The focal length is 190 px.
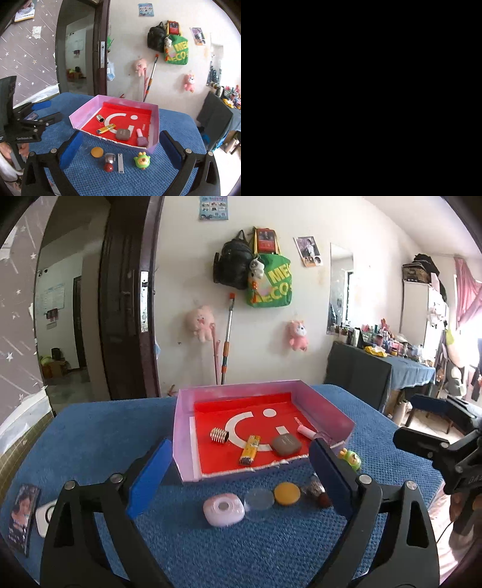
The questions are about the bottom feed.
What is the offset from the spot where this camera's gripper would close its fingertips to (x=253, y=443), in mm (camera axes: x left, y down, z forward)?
(-26, 67, 202)

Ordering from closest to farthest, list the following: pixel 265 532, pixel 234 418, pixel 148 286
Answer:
pixel 265 532 → pixel 234 418 → pixel 148 286

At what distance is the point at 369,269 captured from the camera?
126.7 cm

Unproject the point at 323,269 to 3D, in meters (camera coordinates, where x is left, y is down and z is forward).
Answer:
(-0.715, -1.005, 1.224)

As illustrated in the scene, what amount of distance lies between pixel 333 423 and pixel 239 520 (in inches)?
10.72

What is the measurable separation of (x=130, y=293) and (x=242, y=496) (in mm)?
725

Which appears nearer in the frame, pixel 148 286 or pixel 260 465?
pixel 260 465

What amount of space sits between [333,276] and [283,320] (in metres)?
0.671

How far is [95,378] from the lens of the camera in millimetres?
1174

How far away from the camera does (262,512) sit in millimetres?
213

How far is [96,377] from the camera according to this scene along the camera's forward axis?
116.9 centimetres

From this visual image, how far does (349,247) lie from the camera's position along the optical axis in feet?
3.754

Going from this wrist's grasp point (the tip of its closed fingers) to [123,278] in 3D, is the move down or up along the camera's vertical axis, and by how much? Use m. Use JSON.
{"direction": "up", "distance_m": 0.514}

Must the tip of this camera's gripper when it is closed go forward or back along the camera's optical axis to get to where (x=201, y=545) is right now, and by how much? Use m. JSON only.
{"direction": "forward", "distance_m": 0.031}

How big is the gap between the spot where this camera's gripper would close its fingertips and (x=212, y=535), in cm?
15.9

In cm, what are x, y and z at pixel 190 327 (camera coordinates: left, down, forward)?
(33.7, -41.2, 119.3)

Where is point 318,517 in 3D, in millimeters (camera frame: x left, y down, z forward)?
(-109, 179, 196)

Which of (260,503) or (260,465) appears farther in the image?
(260,465)

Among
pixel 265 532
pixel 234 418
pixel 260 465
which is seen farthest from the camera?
pixel 234 418

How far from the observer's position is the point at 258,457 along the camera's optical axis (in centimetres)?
31.3

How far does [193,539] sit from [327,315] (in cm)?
170.1

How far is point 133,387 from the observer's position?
784mm

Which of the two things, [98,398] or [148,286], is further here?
[98,398]

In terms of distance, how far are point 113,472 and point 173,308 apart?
1173 millimetres

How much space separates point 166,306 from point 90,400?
1893mm

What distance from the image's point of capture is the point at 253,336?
1.338 meters

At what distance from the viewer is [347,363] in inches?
52.95
